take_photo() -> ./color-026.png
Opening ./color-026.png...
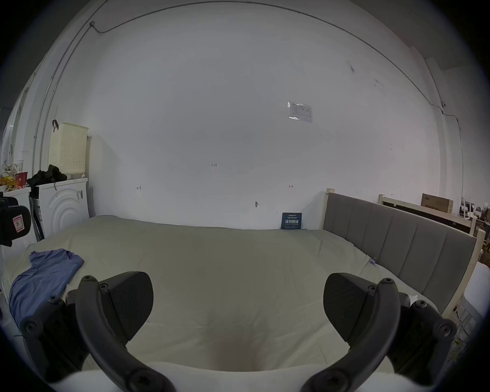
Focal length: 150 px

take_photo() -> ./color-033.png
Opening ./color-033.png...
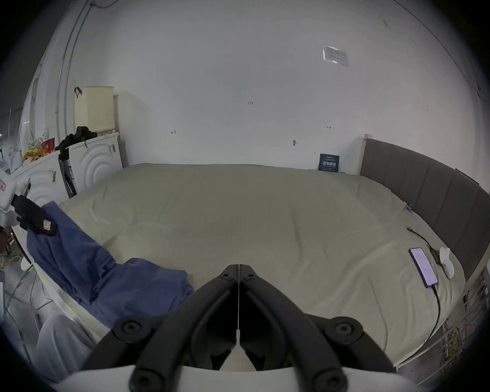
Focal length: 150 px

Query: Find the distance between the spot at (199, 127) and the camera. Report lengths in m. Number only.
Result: 1.104
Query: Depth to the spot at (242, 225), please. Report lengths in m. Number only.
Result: 0.448
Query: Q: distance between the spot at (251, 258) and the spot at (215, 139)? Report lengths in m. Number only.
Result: 1.023
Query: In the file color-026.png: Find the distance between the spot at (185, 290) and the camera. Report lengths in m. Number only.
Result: 0.437
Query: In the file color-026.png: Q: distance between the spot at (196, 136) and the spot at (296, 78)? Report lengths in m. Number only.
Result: 1.024
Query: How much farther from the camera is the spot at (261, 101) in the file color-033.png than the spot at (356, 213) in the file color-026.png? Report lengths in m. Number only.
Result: 0.196
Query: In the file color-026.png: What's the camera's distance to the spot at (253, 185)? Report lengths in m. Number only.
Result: 1.167
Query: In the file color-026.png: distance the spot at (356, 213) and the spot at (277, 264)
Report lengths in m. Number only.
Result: 0.596
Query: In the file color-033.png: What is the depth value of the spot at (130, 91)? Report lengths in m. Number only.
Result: 0.972
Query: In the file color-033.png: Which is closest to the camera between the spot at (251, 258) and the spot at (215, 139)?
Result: spot at (251, 258)
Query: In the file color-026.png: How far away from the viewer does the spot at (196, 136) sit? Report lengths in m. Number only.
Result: 1.080
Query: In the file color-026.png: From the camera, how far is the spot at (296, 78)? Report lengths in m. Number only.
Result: 1.066
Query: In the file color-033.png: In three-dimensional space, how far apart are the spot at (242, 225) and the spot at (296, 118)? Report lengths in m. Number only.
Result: 0.948
